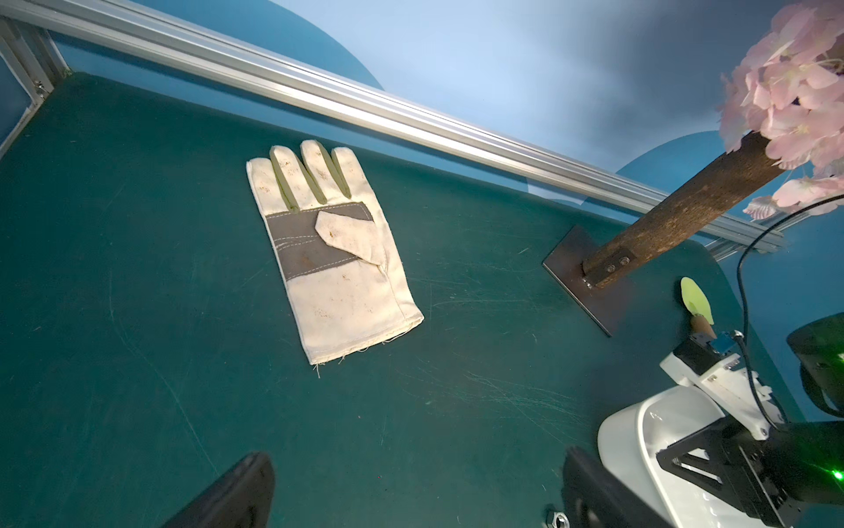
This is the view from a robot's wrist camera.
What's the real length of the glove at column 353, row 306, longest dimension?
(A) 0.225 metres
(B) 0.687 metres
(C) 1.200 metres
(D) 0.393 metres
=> A
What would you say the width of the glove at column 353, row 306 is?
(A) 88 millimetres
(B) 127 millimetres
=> B
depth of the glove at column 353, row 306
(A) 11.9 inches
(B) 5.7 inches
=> A
